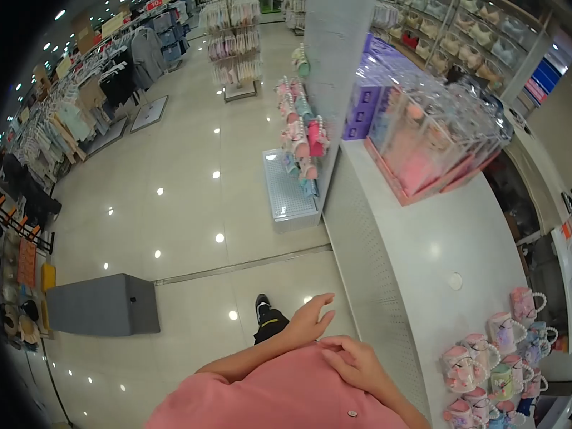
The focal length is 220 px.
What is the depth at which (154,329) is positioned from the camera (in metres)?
1.370

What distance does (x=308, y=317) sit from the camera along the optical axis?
415mm

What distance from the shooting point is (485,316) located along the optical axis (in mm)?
480

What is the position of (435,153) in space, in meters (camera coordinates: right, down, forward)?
(0.384, -0.170, 0.464)

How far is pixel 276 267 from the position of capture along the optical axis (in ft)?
5.131

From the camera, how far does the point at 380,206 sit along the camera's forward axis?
0.675 m

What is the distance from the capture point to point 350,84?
0.577m

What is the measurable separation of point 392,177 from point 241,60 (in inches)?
87.66

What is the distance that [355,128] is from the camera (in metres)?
0.730

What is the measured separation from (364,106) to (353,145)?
0.545ft

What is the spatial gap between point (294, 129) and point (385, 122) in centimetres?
39.7

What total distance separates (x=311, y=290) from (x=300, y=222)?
1.652ft

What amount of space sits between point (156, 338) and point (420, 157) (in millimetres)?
2129

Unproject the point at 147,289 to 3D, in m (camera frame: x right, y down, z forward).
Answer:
(-1.068, 0.532, 1.343)

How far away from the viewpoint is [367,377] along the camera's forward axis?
258 mm

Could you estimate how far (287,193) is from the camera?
1.427 meters

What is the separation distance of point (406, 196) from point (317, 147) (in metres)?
0.421

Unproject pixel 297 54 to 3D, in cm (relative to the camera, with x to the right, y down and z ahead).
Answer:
(2.6, -80.2, 88.6)
